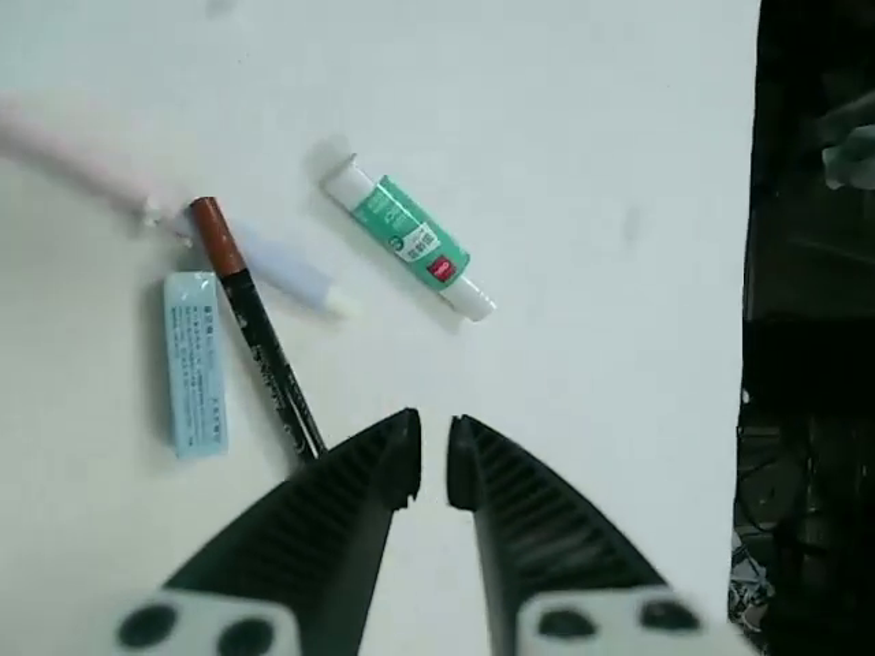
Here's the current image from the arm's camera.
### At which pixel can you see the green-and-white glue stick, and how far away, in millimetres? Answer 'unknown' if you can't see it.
(408, 246), 255 mm

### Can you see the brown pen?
Yes.

